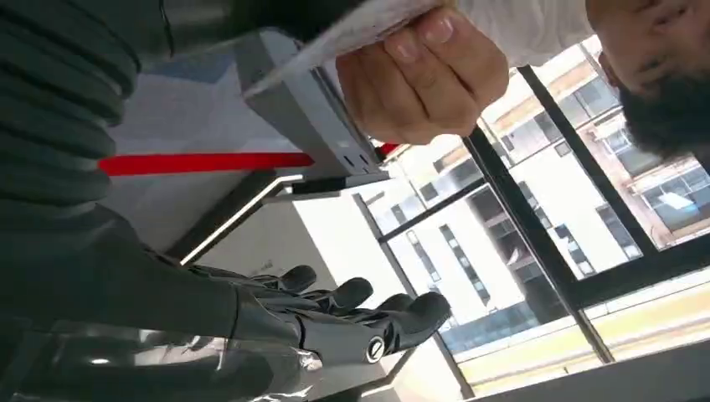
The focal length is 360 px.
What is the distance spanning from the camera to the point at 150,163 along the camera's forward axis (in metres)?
0.884
